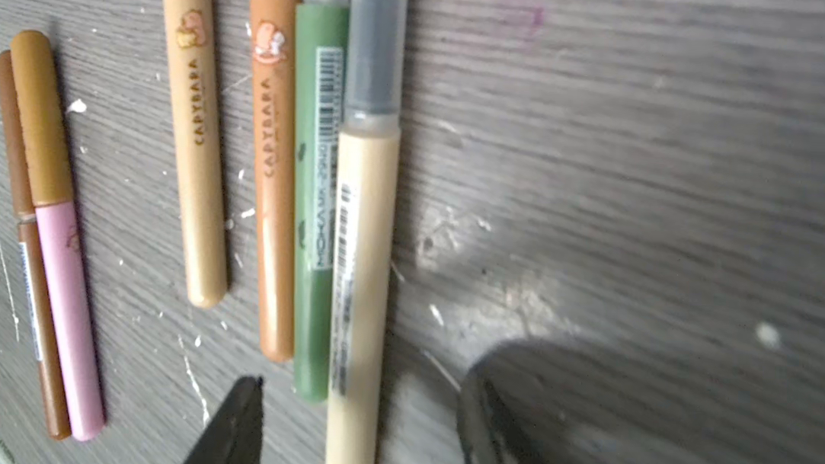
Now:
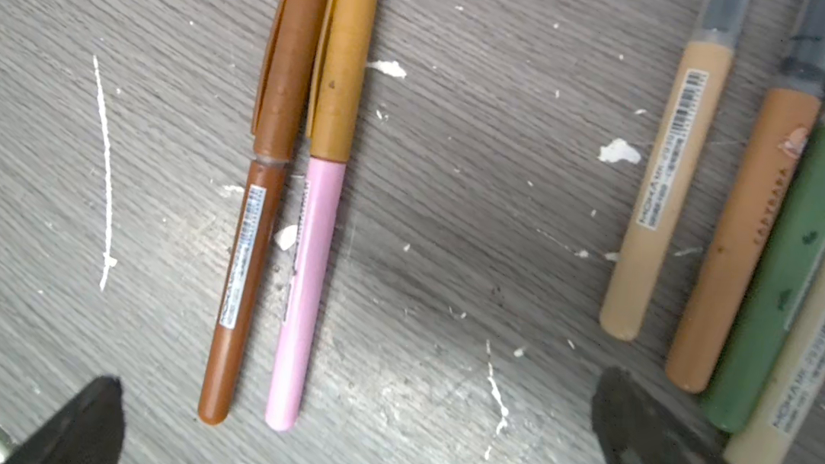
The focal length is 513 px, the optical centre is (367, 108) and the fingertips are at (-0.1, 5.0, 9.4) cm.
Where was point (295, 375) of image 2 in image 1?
[82, 392]
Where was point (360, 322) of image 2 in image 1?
[116, 336]
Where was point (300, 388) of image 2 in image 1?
[94, 402]
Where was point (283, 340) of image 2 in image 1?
[65, 364]
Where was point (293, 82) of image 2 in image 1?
[16, 148]
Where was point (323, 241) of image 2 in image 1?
[69, 275]
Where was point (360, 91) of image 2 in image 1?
[61, 135]
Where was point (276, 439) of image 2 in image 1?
[104, 447]
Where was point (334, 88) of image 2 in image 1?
[26, 143]
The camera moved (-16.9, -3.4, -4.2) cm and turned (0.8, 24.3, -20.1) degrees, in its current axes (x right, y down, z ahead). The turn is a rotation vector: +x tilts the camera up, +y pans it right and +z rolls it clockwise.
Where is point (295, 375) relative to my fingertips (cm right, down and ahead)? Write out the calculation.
In image 1: (82, 392)
Lens distortion: small
Corrected for the turn = (82, 392) rotated by (-0.8, -24.3, 20.1) degrees = (-481, 327)
Shift in x = -481 - 295 = -776 px
Pixels from centre = -481 - 367 = -848 px
Depth = (focal length * move right - pixels from centre * move ahead) / shift = (513 * (-16.9) - (-848) * (-4.2)) / (-776) = (-8669.7 - 3561.6) / (-776) = -12231.3 / (-776) = 15.8 cm
Right of the camera ~ -2.2 cm
Down from the camera ~ 7.6 cm
Offset = (right, down, depth) - fingertips = (-2.2, 7.6, 15.8) - (-0.1, 5.0, 9.4) = (-2.1, 2.6, 6.4) cm
If I closed now, would that point be between the fingertips? no
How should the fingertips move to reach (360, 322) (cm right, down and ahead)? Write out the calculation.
In image 1: (116, 336)
Lens distortion: small
Corrected for the turn = (116, 336) rotated by (-0.8, -24.3, 20.1) degrees = (-366, 255)
Shift in x = -366 - 360 = -726 px
Pixels from centre = -366 - 367 = -733 px
Depth = (focal length * move right - pixels from centre * move ahead) / shift = (513 * (-16.9) - (-733) * (-4.2)) / (-726) = (-8669.7 - 3078.6) / (-726) = -11748.3 / (-726) = 16.2 cm
Right of the camera ~ -0.2 cm
Down from the camera ~ 6.4 cm
Offset = (right, down, depth) - fingertips = (-0.2, 6.4, 16.2) - (-0.1, 5.0, 9.4) = (-0.1, 1.4, 6.8) cm
If I closed now, would that point be between the fingertips? no
